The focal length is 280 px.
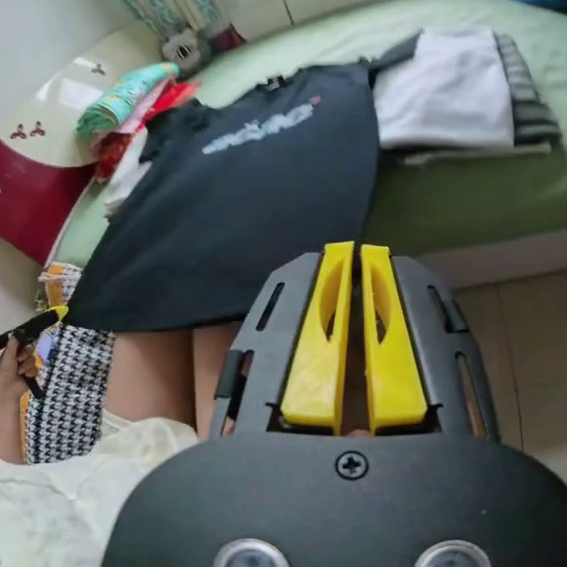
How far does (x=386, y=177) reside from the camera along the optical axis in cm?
37.0

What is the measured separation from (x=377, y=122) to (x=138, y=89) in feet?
4.187

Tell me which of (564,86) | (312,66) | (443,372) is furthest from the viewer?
(312,66)

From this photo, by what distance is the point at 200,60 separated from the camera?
1469 millimetres

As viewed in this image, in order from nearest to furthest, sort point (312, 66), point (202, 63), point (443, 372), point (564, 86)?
point (443, 372) < point (564, 86) < point (312, 66) < point (202, 63)

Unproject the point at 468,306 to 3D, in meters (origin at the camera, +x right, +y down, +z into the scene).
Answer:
(0.511, 0.076, 0.656)

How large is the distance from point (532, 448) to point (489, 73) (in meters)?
0.836

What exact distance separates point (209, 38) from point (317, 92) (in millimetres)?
1604

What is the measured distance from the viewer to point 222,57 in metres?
1.501

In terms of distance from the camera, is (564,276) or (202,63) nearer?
(564,276)

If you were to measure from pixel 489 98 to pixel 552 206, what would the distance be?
193 mm

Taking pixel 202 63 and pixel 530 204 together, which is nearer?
pixel 530 204

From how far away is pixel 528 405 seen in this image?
18.58 inches

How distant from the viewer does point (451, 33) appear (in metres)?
0.325

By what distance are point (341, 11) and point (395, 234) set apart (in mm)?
1634

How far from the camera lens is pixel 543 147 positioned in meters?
0.243

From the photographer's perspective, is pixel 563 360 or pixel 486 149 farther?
pixel 563 360

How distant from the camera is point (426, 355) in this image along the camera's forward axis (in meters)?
0.067

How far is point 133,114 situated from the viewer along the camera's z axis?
3.521ft

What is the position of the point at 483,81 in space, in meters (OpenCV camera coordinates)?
(0.286, -0.312, 0.272)

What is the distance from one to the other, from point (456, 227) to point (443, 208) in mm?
38

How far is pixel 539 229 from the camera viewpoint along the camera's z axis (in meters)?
0.300

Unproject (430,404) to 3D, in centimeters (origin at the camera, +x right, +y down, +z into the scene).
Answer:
(3.4, 3.1, 5.7)
